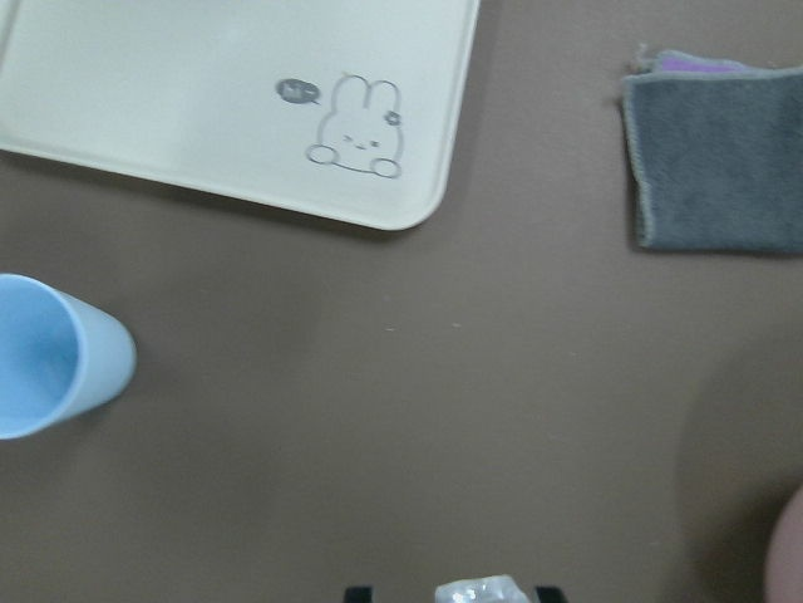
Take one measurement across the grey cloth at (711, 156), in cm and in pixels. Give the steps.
True size: about 12.8 cm
Edge pixels: (711, 59), (711, 250)
Apparent size = 250 - 59 = 191 px
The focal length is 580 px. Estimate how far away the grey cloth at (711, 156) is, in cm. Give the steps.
Distance from the camera = focal length * true size / apparent size = 580 * 12.8 / 191 = 38.9 cm
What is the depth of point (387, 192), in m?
0.369
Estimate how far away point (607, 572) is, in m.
0.348
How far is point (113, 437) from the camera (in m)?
0.346
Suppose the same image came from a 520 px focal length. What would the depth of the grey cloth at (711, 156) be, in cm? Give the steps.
Distance from the camera = focal length * true size / apparent size = 520 * 12.8 / 191 = 34.8 cm
